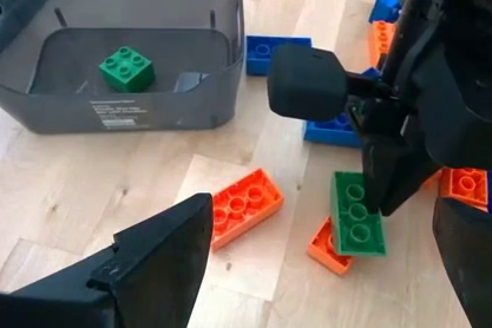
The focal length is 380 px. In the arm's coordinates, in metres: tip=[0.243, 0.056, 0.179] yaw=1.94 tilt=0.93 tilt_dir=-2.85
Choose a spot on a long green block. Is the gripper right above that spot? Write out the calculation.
Long green block: pixel (358, 212)
Where the gripper would land: (278, 321)
Error right in the image ~ 0.052 m
Error up in the image ~ 0.067 m
Image right, in the arm's axes = (cos(yaw), sin(yaw)) = (cos(1.94), sin(1.94)) = (-0.361, 0.933)
Image up, in the arm's axes = (-sin(yaw), cos(yaw)) = (-0.933, -0.361)
Move = error right * image right + error up * image up = 0.052 * (-0.361, 0.933) + 0.067 * (-0.933, -0.361) = (-0.081, 0.024) m
Target = tip + move = (0.243, 0.056) + (-0.081, 0.024) = (0.162, 0.080) m
Distance to move = sqrt((-0.081)**2 + 0.024**2) = 0.084 m
Lined up (within 0.02 m)? 0.084 >= 0.02, so no
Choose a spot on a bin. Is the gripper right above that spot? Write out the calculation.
Bin: pixel (89, 45)
Where the gripper would land: (278, 321)
Error right in the image ~ -0.193 m
Error up in the image ~ 0.244 m
Image right, in the arm's axes = (cos(yaw), sin(yaw)) = (cos(1.94), sin(1.94)) = (-0.361, 0.933)
Image up, in the arm's axes = (-sin(yaw), cos(yaw)) = (-0.933, -0.361)
Move = error right * image right + error up * image up = -0.193 * (-0.361, 0.933) + 0.244 * (-0.933, -0.361) = (-0.158, -0.268) m
Target = tip + move = (0.243, 0.056) + (-0.158, -0.268) = (0.085, -0.212) m
Distance to move = sqrt((-0.158)**2 + (-0.268)**2) = 0.311 m
Lined up (within 0.02 m)? 0.311 >= 0.02, so no
